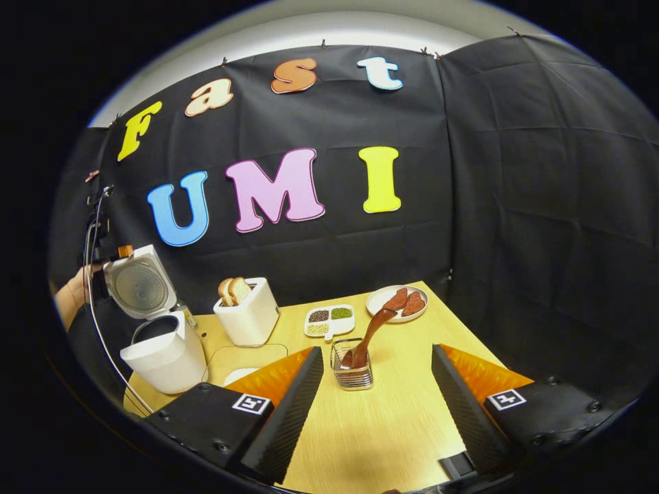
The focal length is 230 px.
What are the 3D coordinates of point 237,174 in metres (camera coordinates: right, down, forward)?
(-0.375, -0.318, 0.780)

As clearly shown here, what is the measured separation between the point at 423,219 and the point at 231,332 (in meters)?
0.874

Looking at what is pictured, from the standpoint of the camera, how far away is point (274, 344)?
58.9 cm

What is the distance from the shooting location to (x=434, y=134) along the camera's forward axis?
0.802 metres

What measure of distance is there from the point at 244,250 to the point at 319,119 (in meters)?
0.671

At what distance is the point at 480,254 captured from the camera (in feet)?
2.546

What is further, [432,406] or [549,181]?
[549,181]

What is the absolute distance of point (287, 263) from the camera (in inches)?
34.41

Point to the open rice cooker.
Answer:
(164, 350)

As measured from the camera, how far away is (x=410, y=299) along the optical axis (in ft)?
2.121

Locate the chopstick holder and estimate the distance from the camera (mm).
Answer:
(353, 367), 358 mm

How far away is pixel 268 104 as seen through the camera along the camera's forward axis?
735 mm

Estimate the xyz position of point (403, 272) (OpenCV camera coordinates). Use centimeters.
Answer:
(32.3, 13.0, 93.0)

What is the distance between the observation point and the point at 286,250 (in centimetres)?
86.2

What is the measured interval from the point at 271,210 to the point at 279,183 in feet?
0.398

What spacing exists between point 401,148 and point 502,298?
841 millimetres

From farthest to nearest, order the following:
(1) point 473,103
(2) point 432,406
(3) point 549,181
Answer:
1. (1) point 473,103
2. (3) point 549,181
3. (2) point 432,406

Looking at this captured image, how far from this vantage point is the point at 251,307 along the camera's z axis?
58.0 cm

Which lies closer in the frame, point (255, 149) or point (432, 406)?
point (432, 406)

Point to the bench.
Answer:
(387, 425)
